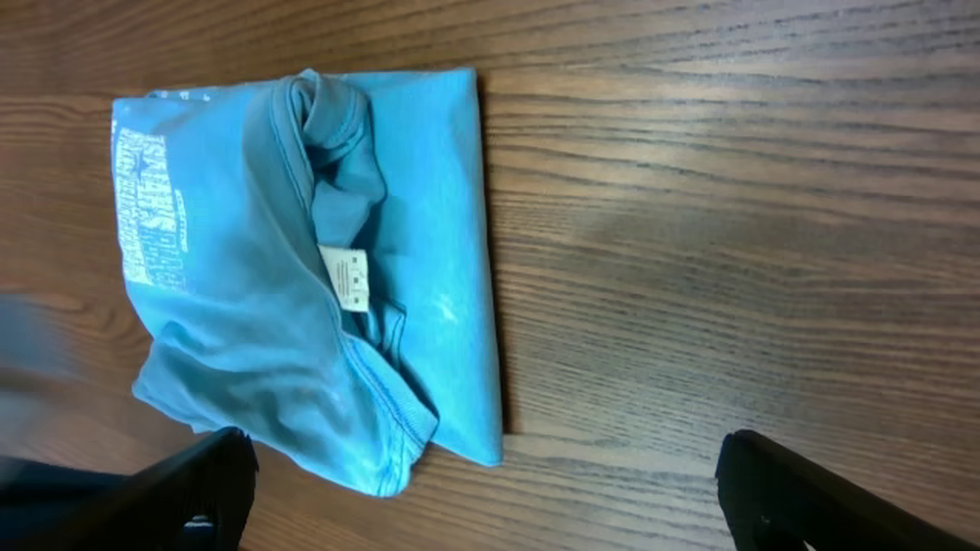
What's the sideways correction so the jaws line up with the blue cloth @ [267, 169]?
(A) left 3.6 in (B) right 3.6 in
(A) left 3.6 in
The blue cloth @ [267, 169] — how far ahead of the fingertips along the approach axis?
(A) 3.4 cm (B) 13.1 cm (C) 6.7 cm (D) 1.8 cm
(B) 13.1 cm
